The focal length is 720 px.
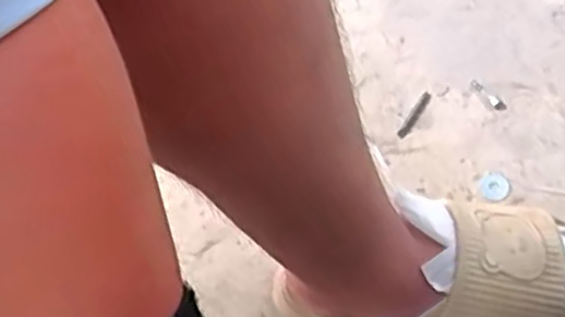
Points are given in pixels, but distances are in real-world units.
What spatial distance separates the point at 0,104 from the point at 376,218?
305 millimetres

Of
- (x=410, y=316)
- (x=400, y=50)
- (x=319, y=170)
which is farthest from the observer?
(x=400, y=50)

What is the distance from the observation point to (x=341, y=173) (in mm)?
430

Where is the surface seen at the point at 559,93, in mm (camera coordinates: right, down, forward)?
(281, -66, 702)

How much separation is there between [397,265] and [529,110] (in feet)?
0.933

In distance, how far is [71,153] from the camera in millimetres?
217

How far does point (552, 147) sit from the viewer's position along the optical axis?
0.670 metres

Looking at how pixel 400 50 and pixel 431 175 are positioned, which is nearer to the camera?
pixel 431 175

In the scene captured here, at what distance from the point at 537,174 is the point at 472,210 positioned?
12.4 cm

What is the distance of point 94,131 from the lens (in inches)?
8.72

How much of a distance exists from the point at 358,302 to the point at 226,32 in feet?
0.872

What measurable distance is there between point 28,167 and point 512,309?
1.357 ft

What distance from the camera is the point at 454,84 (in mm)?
730

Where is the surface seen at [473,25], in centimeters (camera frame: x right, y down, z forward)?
(21.2, -14.7, 77.1)

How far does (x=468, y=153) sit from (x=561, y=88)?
12.4 centimetres

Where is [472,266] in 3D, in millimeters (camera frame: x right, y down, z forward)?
(140, 79, 523)

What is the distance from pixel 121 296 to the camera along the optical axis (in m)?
0.238

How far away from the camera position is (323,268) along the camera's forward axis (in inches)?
18.84

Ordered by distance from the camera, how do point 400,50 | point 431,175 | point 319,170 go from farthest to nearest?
point 400,50 > point 431,175 > point 319,170

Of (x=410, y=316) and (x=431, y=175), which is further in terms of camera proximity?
(x=431, y=175)

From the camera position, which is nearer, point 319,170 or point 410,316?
point 319,170

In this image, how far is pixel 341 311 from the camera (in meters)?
0.551

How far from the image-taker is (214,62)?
1.076ft
